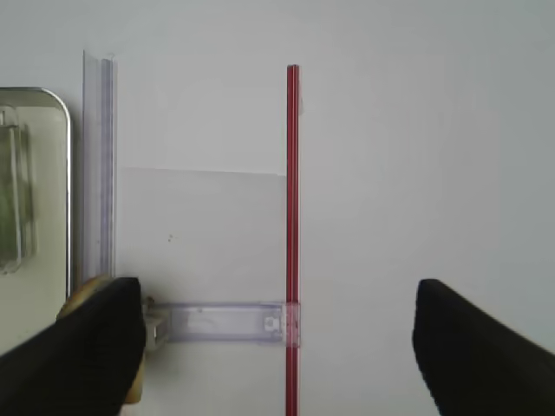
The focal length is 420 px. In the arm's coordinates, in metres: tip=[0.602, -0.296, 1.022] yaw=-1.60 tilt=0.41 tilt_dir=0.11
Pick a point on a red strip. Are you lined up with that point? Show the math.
Red strip: pixel (291, 359)
Spot straight below the gripper: (293, 239)
Offset right in the image ≈ -0.002 m
Offset up in the image ≈ -0.105 m
Image right, in the arm's axes = (cos(yaw), sin(yaw)) = (cos(-1.60), sin(-1.60)) = (-0.029, -1.000)
Image up, in the arm's axes = (-sin(yaw), cos(yaw)) = (1.000, -0.029)
Move = offset right × image right + offset up × image up = -0.002 × (-0.029, -1.000) + (-0.105) × (1.000, -0.029) = (-0.105, 0.005) m
Target = tip + move = (0.602, -0.296) + (-0.105, 0.005) = (0.497, -0.291) m
Distance to move = √((-0.105)² + 0.005²) = 0.105 m
Lined up (within 0.02 m)? 0.105 ≥ 0.02, so no
